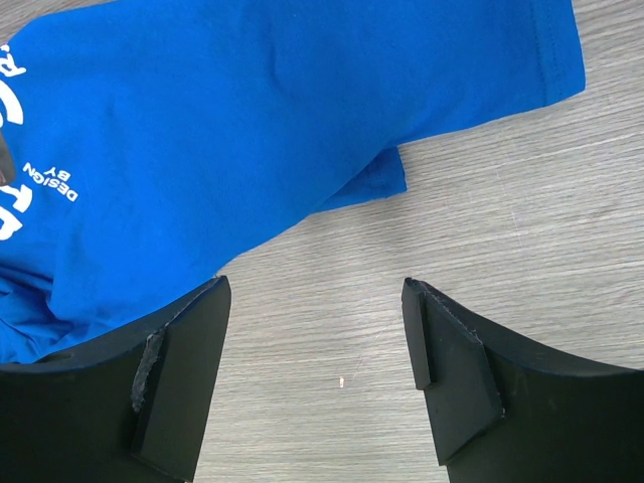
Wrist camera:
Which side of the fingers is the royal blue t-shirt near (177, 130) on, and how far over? Left 7.9 cm.
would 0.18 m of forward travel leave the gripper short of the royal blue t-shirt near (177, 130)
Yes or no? No.
